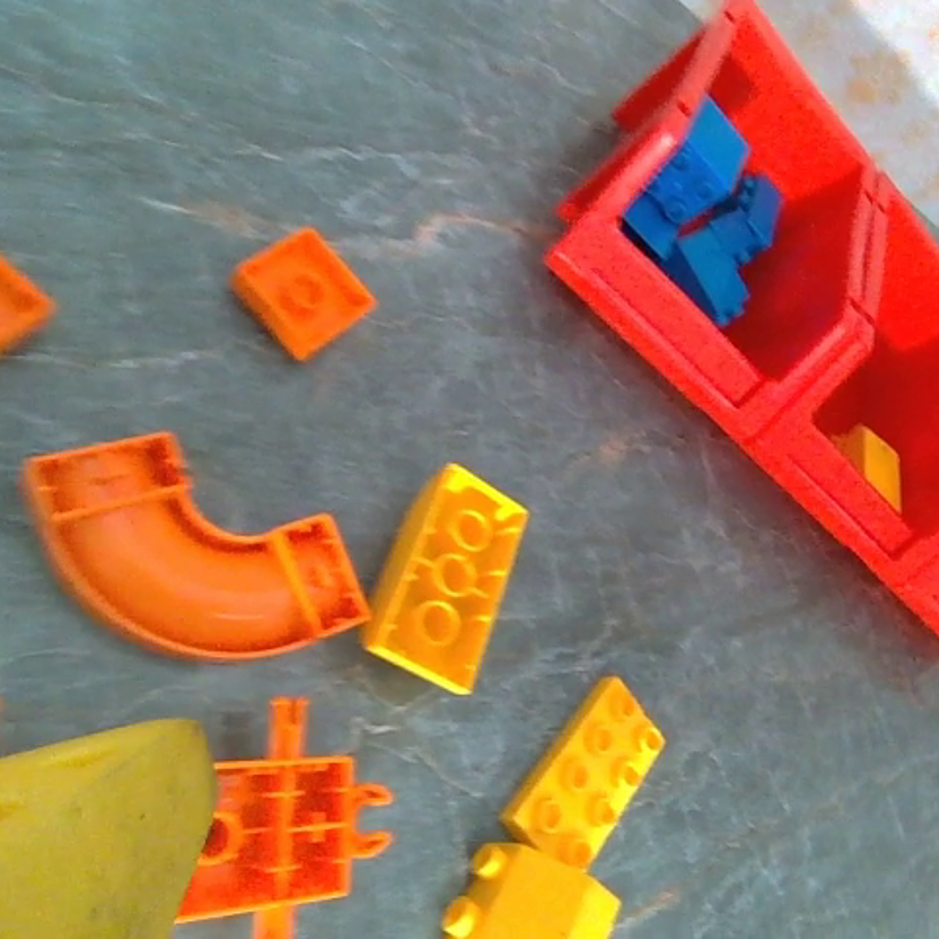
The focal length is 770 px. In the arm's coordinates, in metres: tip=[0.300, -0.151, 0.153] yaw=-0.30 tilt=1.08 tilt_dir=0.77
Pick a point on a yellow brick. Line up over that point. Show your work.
Yellow brick: pixel (441, 585)
Going straight down, the gripper lands at: (237, 788)
Gap right in the picture ≈ 0.048 m
Gap up in the picture ≈ 0.057 m
Picture right, in the arm's axes = (cos(yaw), sin(yaw)) = (cos(-0.30), sin(-0.30)) = (0.955, -0.296)
Picture up, in the arm's axes = (-sin(yaw), cos(yaw)) = (0.296, 0.955)
Move = gap right × picture right + gap up × picture up = 0.048 × (0.955, -0.296) + 0.057 × (0.296, 0.955) = (0.063, 0.040) m
New position = tip + move = (0.300, -0.151) + (0.063, 0.040) = (0.363, -0.111) m
Distance to move = √(0.063² + 0.040²) = 0.075 m
Lined up before the move (within 0.02 m)? 0.075 ≥ 0.02, so no
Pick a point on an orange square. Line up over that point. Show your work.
Orange square: pixel (298, 288)
Going straight down, the gripper lands at: (237, 788)
Gap right in the picture ≈ -0.004 m
Gap up in the picture ≈ 0.145 m
Picture right, in the arm's axes = (cos(yaw), sin(yaw)) = (cos(-0.30), sin(-0.30)) = (0.955, -0.296)
Picture up, in the arm's axes = (-sin(yaw), cos(yaw)) = (0.296, 0.955)
Move = gap right × picture right + gap up × picture up = -0.004 × (0.955, -0.296) + 0.145 × (0.296, 0.955) = (0.039, 0.140) m
New position = tip + move = (0.300, -0.151) + (0.039, 0.140) = (0.339, -0.011) m
Distance to move = √(0.039² + 0.140²) = 0.145 m
Lined up before the move (within 0.02 m)? 0.145 ≥ 0.02, so no
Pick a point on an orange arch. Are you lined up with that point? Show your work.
Orange arch: pixel (188, 587)
Going straight down, the gripper lands at: (237, 788)
Gap right in the picture ≈ -0.017 m
Gap up in the picture ≈ 0.046 m
Picture right, in the arm's axes = (cos(yaw), sin(yaw)) = (cos(-0.30), sin(-0.30)) = (0.955, -0.296)
Picture up, in the arm's axes = (-sin(yaw), cos(yaw)) = (0.296, 0.955)
Move = gap right × picture right + gap up × picture up = -0.017 × (0.955, -0.296) + 0.046 × (0.296, 0.955) = (-0.003, 0.049) m
New position = tip + move = (0.300, -0.151) + (-0.003, 0.049) = (0.297, -0.102) m
Distance to move = √((-0.003)² + 0.049²) = 0.049 m
Lined up (within 0.02 m)? 0.049 ≥ 0.02, so no
